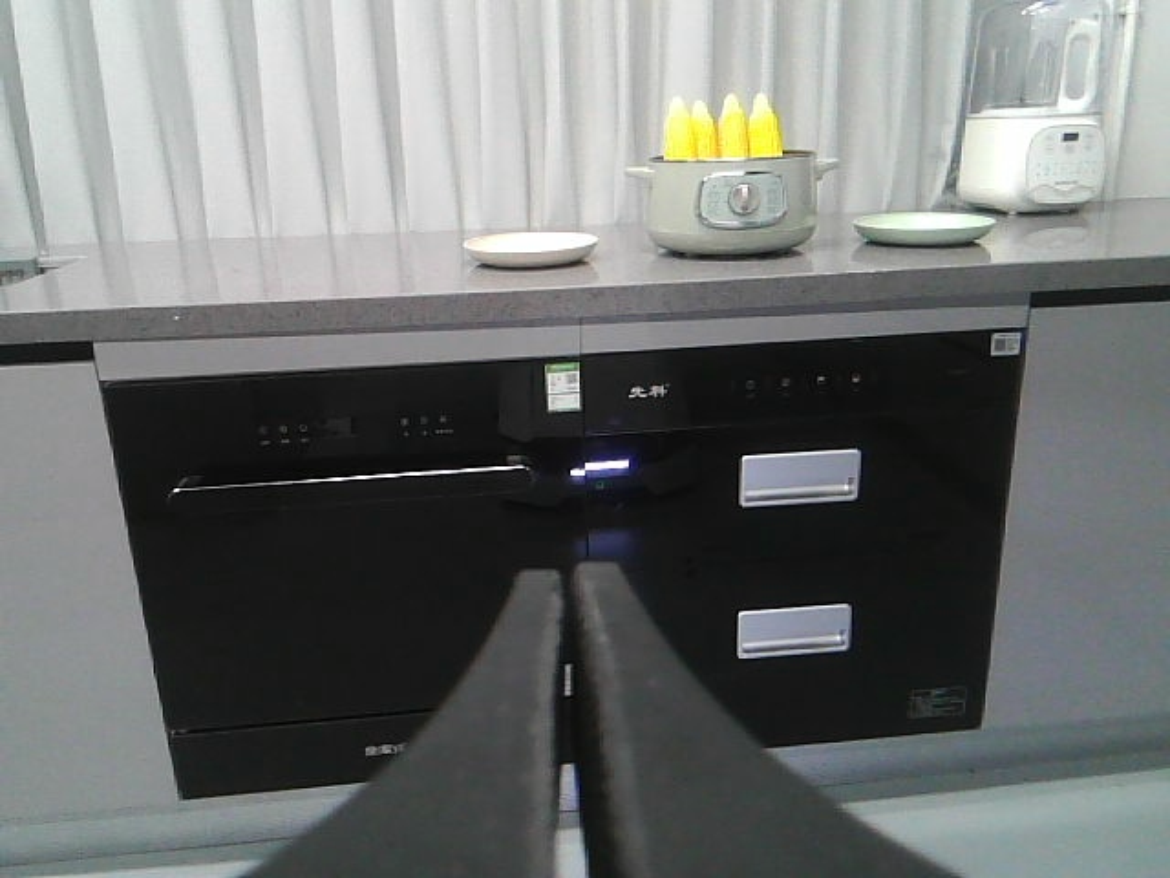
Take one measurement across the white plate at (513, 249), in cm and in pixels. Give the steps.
Real span ≈ 17.6 cm
Endpoints: (465, 249), (591, 249)
Apparent span = 591 − 465 = 126 px
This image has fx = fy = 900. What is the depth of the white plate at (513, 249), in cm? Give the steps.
Distance = focal length × real span ÷ apparent span = 900 × 17.6 ÷ 126 = 125.7 cm
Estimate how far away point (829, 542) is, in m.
1.265
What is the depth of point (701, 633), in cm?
129.3
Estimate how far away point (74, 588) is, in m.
1.162
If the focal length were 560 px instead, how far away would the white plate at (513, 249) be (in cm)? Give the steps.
Distance = focal length × real span ÷ apparent span = 560 × 17.6 ÷ 126 = 78.2 cm
